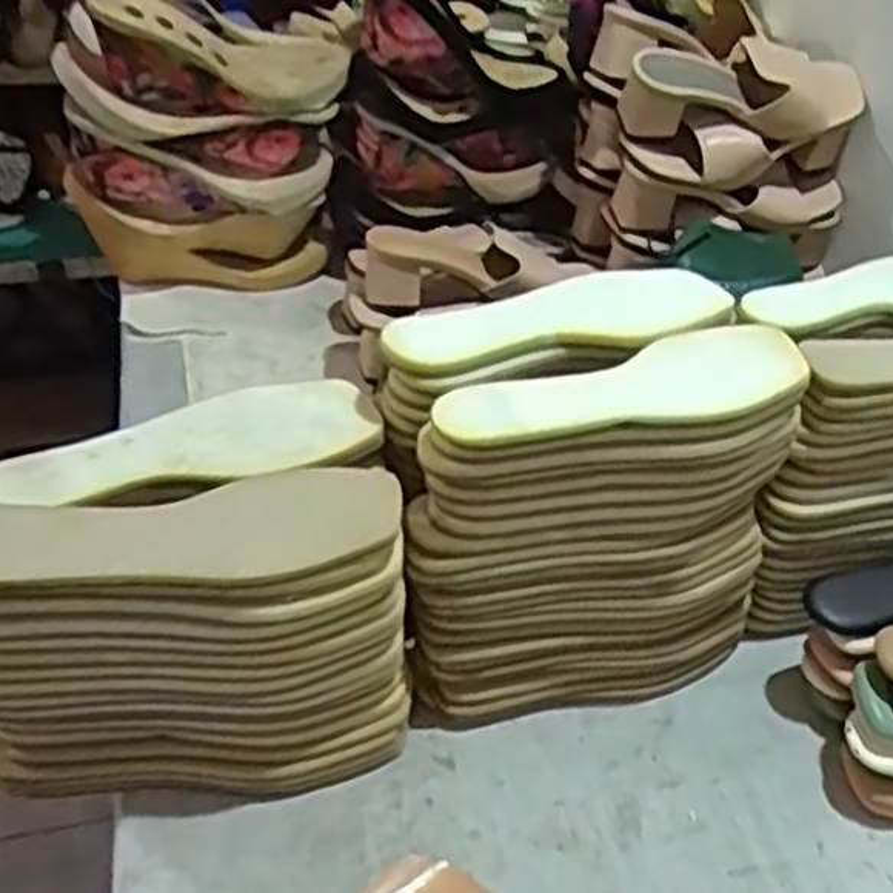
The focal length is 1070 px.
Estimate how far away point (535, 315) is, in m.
0.690
